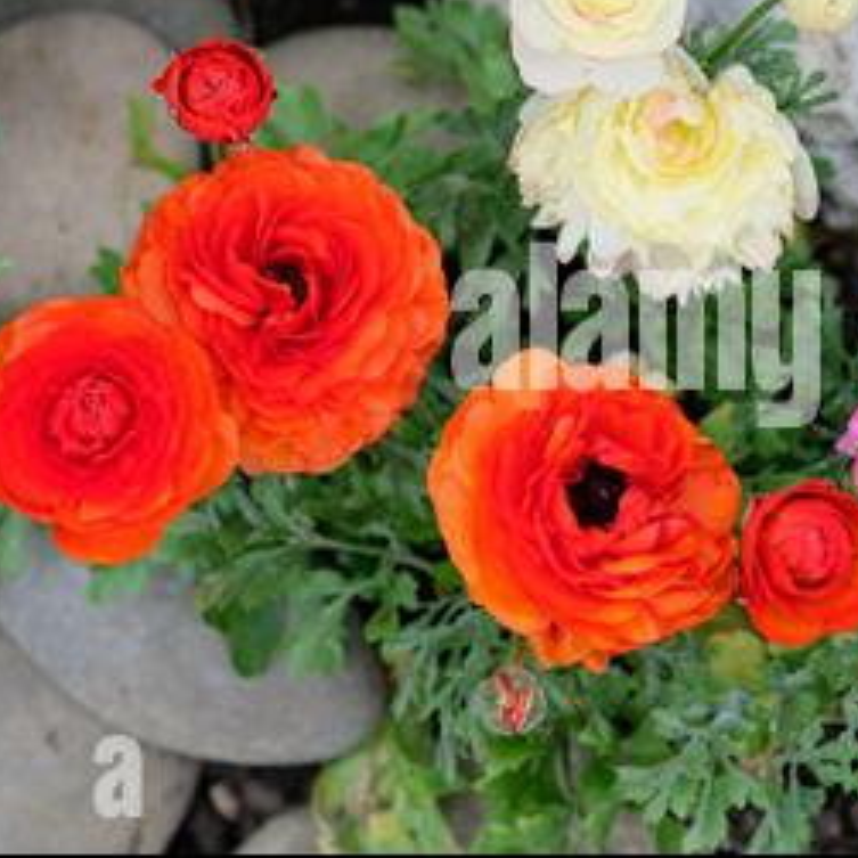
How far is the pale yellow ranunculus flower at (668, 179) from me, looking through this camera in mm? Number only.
707
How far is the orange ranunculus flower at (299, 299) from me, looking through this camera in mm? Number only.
720
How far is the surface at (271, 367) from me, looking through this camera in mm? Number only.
706
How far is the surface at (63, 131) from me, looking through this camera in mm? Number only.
983
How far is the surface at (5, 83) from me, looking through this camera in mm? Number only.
984
